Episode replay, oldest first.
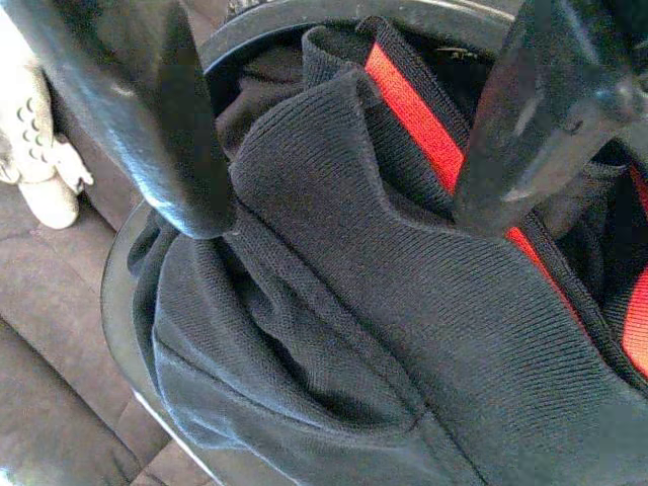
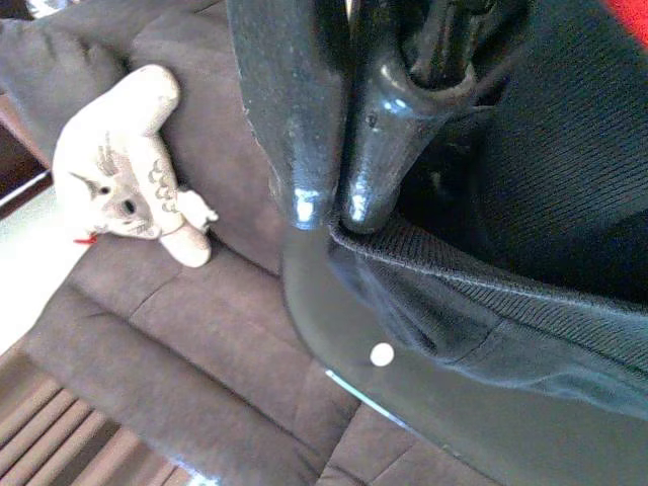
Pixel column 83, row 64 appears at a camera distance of 0.609 m.
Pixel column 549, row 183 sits 0.101 m from the camera.
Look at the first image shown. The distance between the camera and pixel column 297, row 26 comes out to 0.118 m.
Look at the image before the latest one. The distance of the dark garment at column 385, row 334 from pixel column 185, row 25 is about 0.087 m.
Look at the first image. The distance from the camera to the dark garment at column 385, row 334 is 0.112 m.
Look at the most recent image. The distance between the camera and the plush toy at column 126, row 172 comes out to 0.694 m.
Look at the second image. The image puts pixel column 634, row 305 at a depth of 0.090 m.
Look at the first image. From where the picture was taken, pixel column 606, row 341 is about 0.098 m away.
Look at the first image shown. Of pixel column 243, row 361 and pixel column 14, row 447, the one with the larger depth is pixel column 14, row 447.
